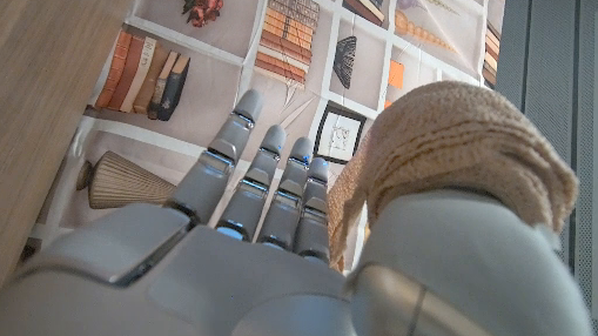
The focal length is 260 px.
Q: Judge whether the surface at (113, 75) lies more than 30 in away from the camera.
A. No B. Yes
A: A
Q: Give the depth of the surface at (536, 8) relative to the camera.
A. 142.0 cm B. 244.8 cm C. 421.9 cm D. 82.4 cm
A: A
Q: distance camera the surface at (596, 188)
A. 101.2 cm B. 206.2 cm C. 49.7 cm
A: A
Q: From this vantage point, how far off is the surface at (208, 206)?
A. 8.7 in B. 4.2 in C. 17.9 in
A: B
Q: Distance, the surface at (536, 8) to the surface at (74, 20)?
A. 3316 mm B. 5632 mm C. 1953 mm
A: C
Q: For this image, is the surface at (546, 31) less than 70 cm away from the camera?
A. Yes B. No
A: B
